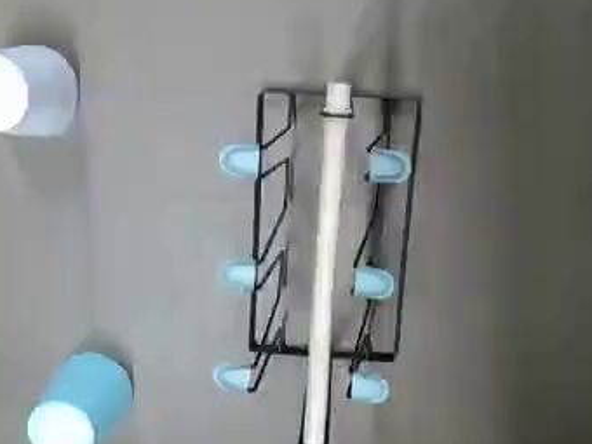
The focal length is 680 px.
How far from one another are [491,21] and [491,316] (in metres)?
0.247

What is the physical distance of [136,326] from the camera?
60.8 cm

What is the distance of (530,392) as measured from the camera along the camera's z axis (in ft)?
1.969

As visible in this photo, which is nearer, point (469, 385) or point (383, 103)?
point (383, 103)

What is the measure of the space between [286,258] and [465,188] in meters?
0.163

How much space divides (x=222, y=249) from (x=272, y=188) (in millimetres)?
70

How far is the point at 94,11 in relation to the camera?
1.824ft

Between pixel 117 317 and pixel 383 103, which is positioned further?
pixel 117 317

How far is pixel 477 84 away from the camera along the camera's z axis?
55.2cm

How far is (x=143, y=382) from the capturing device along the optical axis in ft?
2.029

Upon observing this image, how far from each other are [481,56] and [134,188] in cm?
30.8

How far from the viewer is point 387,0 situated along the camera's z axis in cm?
54.3

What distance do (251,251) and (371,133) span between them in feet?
0.472

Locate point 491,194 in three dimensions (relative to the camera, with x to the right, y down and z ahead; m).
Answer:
(0.164, -0.023, 0.568)

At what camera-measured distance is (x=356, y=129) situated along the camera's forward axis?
56.3 centimetres

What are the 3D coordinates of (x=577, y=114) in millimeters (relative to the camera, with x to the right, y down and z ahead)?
(229, -88, 552)

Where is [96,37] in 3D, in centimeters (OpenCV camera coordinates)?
(-16.4, -15.1, 56.0)

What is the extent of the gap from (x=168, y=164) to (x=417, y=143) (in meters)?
0.210

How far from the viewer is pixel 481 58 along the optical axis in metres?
0.548

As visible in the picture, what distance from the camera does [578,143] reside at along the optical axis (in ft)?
1.827
